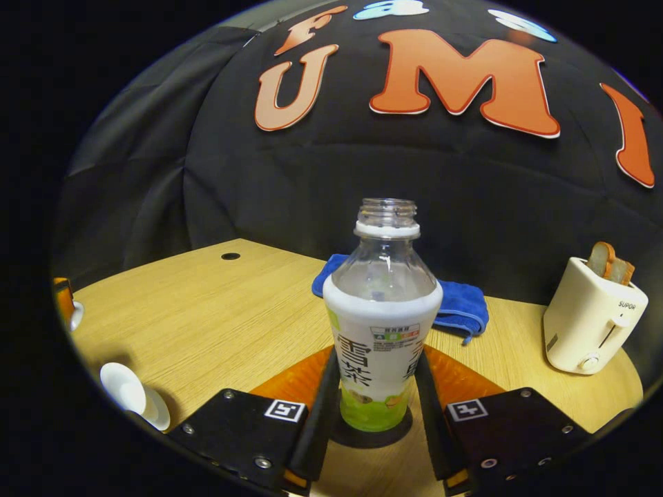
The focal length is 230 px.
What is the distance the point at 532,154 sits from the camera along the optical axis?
20.9cm

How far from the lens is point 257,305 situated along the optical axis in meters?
0.34

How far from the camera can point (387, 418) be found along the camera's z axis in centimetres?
11.3

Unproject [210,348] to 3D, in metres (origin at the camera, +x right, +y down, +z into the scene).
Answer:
(-0.166, 0.142, 0.231)

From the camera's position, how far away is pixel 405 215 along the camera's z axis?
8.7 cm

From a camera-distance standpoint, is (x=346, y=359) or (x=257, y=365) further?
(x=257, y=365)

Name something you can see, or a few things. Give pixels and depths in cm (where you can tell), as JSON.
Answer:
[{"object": "folded blue cloth", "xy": [456, 304], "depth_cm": 29.1}, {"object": "white toaster", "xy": [591, 317]}]

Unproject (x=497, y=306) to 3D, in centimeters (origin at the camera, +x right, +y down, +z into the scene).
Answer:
(31.1, 12.7, 32.4)

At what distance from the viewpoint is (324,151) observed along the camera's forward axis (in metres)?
0.42

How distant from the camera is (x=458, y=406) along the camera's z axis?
54 millimetres

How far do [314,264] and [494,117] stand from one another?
0.50 metres

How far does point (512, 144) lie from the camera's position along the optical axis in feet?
0.73

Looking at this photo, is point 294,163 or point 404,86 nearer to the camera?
point 404,86

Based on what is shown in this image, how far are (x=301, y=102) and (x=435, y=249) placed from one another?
0.47 metres

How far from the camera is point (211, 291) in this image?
371 millimetres

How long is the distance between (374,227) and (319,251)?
446mm

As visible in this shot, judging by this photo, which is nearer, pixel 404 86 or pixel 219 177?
pixel 404 86

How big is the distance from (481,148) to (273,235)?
21.07 inches
